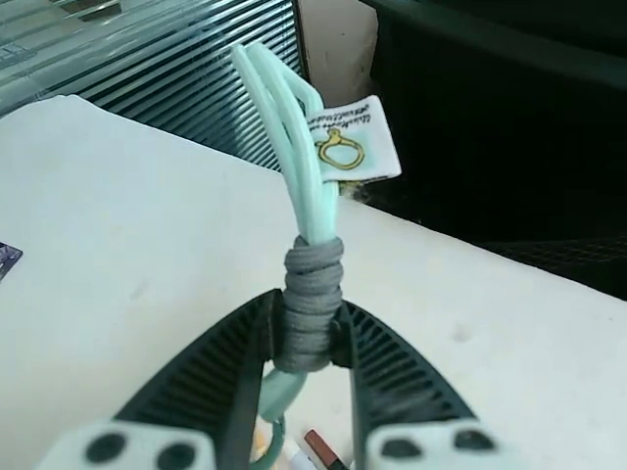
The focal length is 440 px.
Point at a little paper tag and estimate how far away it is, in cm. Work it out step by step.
Location: (351, 136)
Edges: (318, 154), (390, 134)
Span in the image = √((390 - 318)² + (154 - 134)²) = 75 px
Actual span ≈ 2.2 cm
Distance = focal length · actual span / span in the image = 440 · 2.2 / 75 = 12.9 cm
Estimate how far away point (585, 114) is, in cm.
34.3
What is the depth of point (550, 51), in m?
0.327
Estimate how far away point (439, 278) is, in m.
0.388
